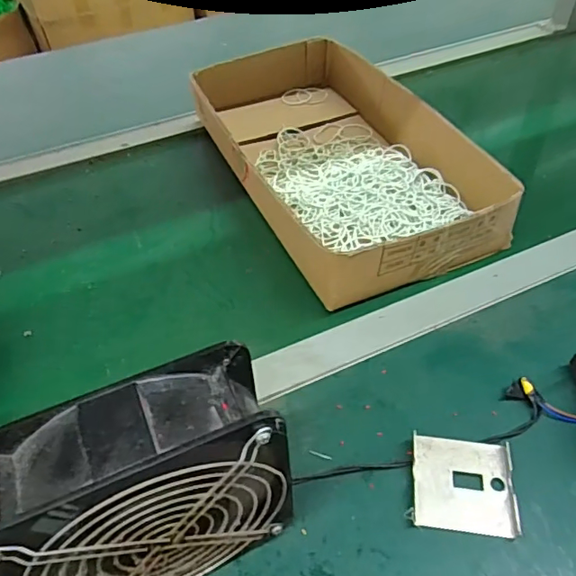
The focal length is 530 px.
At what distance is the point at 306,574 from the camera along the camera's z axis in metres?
0.336

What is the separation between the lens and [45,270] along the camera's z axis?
1.862 feet

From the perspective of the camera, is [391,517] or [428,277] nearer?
[391,517]

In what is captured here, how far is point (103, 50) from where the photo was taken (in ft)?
3.294

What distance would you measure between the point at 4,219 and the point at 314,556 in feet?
1.727

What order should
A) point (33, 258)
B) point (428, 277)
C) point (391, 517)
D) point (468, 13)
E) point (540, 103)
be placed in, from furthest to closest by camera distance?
point (468, 13) → point (540, 103) → point (33, 258) → point (428, 277) → point (391, 517)

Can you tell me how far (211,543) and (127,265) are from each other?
33.8 centimetres

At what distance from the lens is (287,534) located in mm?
355

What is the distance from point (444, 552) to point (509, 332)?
0.211 meters

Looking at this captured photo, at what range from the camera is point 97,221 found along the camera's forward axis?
0.627m

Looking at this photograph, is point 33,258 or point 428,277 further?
point 33,258

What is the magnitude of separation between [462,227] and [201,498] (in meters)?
0.343

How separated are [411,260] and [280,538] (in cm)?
26.3

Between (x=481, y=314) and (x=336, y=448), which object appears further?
(x=481, y=314)

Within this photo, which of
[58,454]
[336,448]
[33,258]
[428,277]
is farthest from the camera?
[33,258]

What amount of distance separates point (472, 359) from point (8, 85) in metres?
0.912

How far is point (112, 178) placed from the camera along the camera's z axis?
69.2 centimetres

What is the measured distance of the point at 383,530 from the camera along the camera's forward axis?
0.352 meters

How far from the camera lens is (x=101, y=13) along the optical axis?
6.637 ft

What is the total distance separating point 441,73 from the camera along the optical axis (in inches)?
35.76

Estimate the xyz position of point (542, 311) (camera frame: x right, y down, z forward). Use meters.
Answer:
(0.236, 0.022, 0.489)

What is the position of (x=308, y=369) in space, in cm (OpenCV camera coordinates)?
(1.7, 6.9, 44.4)

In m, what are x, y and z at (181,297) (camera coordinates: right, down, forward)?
(-0.107, 0.009, 0.528)
